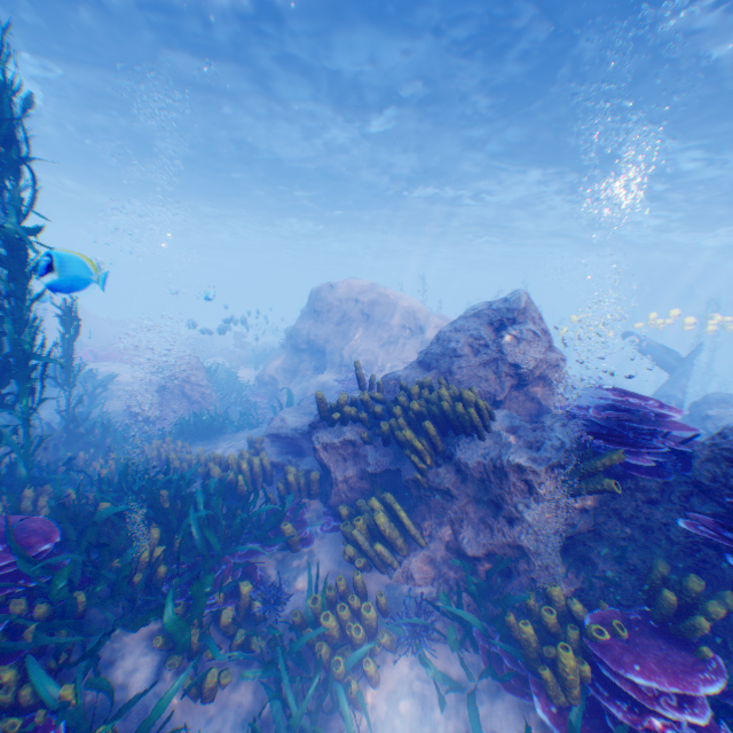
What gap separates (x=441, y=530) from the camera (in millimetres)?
4941

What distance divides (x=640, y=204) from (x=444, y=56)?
62.1 feet

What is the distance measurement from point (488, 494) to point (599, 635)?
1692 millimetres

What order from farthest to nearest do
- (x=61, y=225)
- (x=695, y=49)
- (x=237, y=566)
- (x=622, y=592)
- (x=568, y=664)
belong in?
(x=61, y=225) → (x=695, y=49) → (x=237, y=566) → (x=622, y=592) → (x=568, y=664)

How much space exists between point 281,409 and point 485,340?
529 cm

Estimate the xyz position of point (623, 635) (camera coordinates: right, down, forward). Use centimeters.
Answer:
(231, 241, 329)

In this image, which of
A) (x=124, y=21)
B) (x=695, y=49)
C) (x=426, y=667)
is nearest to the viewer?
(x=426, y=667)

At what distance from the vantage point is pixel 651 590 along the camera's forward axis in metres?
3.62

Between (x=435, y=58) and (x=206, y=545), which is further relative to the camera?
(x=435, y=58)

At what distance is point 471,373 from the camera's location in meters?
6.43

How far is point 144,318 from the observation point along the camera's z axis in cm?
6638

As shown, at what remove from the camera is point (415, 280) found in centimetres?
7881

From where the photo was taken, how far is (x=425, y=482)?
16.4 ft

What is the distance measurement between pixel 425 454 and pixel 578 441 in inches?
75.0

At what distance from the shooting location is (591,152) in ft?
57.5

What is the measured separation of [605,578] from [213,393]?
13113mm

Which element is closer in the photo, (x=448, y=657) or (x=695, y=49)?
(x=448, y=657)

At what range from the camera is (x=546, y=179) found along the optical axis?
20984 mm

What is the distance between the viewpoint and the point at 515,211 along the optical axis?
89.1 feet

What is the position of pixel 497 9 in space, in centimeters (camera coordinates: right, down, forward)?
(362, -985, 1012)

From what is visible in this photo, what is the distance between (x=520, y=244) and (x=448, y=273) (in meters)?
26.3

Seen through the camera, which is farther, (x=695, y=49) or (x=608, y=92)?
(x=608, y=92)

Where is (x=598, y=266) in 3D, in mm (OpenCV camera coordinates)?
(28635, -12373, 45250)
